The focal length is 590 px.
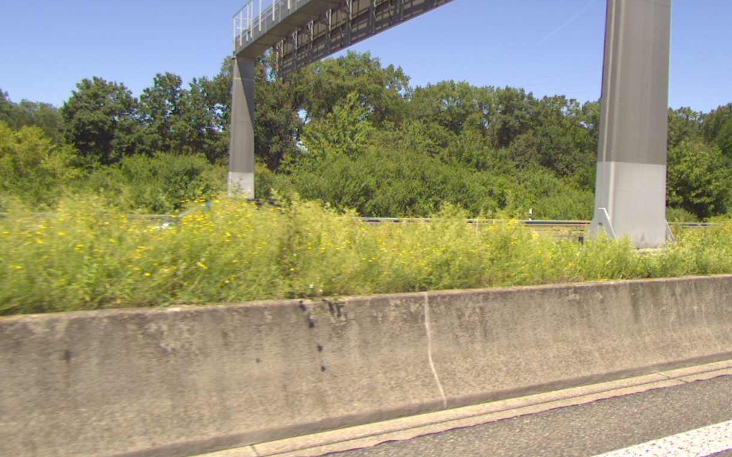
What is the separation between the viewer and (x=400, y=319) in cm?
450

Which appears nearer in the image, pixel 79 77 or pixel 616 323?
pixel 616 323

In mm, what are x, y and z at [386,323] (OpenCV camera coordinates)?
(157, 683, 4448)

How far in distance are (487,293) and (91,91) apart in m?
63.4

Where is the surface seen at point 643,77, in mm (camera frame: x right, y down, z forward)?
(3832, -2007, 8069)

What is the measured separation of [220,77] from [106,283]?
61310mm

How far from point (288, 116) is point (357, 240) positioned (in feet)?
196

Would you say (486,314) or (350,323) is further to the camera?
(486,314)

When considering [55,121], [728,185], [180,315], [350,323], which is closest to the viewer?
[180,315]

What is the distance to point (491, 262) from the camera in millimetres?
5374

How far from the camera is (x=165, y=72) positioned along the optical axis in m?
63.5

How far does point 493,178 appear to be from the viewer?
39.4 metres

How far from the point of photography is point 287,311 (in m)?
4.10

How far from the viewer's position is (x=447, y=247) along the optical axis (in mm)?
5385

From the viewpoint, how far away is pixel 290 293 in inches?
168

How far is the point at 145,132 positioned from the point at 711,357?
61.0 metres

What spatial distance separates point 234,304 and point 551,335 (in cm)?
290

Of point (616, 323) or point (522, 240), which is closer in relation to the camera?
point (616, 323)

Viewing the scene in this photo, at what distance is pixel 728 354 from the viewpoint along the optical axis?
6309mm

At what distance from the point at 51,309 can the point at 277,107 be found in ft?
199

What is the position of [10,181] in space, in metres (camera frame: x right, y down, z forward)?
(-14.02, -1.77, 23.06)

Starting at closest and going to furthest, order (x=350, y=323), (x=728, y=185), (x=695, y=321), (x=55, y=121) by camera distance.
(x=350, y=323) → (x=695, y=321) → (x=728, y=185) → (x=55, y=121)

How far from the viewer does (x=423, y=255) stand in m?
5.04
